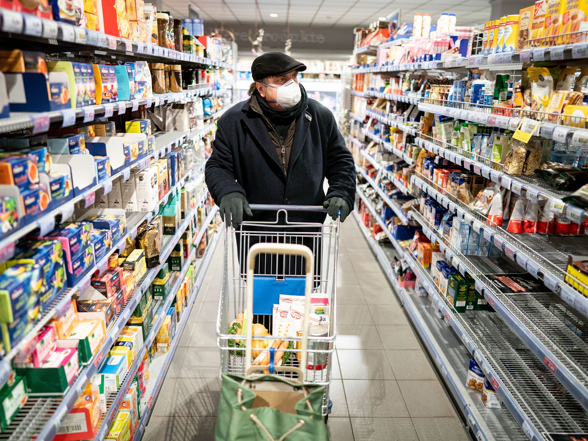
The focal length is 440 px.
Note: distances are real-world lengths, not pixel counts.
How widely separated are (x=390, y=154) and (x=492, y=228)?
3.34 metres

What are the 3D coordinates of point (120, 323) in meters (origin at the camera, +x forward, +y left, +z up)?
(2.32, 0.93, -0.55)

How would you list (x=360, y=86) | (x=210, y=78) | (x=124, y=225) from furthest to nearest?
(x=360, y=86), (x=210, y=78), (x=124, y=225)

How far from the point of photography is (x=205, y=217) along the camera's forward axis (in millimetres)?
5477

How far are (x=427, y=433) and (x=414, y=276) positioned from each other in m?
1.92

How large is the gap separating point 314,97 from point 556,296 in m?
10.1

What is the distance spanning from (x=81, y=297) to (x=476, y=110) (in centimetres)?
264

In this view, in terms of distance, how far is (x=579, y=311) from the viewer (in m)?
1.70

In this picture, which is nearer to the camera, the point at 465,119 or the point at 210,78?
the point at 465,119

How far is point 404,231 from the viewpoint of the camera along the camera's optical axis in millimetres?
4793

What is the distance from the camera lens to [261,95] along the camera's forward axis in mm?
2521

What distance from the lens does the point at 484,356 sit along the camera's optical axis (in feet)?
8.63

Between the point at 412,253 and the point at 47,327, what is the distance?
10.9ft

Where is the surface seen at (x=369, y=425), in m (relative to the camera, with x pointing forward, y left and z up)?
(2.75, -0.48, -1.29)

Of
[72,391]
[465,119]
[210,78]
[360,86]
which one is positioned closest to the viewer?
[72,391]

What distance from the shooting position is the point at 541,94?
2271mm

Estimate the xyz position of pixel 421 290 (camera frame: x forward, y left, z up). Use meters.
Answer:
(4.20, -1.23, -0.67)

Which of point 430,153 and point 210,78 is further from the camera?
point 210,78

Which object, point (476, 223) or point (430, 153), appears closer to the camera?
point (476, 223)

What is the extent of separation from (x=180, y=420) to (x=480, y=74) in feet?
10.6

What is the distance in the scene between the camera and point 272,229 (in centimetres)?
251

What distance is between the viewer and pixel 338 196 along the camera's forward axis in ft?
7.82

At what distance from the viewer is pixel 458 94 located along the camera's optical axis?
3256 mm
